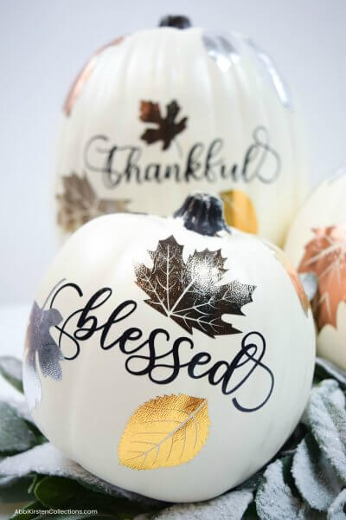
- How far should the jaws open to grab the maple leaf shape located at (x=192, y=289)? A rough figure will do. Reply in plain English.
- It's about 76 millimetres across.
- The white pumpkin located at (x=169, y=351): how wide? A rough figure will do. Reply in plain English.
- My estimate is 197 millimetres.
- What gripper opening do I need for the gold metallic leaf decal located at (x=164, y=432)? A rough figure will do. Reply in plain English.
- Something like 47 millimetres.
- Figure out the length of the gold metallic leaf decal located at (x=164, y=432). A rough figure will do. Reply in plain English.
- Roughly 67 millimetres.
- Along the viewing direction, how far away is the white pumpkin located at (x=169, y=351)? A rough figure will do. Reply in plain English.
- Estimated at 583 millimetres.
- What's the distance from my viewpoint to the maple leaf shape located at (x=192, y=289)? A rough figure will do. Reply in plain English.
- 596 millimetres.
